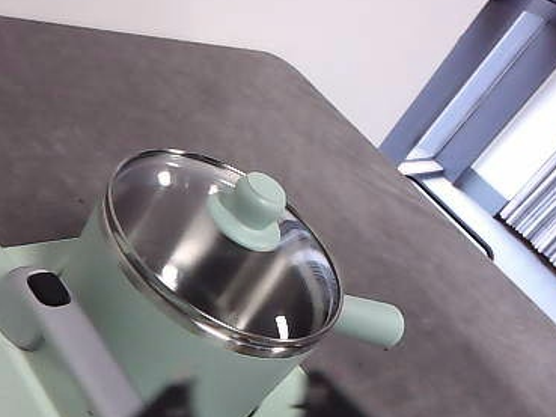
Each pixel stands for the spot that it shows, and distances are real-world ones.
Distance (pixel [9, 32], pixel [294, 39]) ... 56.1 cm
pixel [294, 39] depth (from camera) ... 119.2 cm
pixel [386, 411] ↔ pixel [265, 0] distance ... 68.8 cm
point-to-point distance pixel [378, 89]–pixel [360, 73] ... 12.9 cm
pixel [386, 411] range from camera ... 60.4 cm
sensor-to-pixel [360, 73] distance ... 144.2 cm
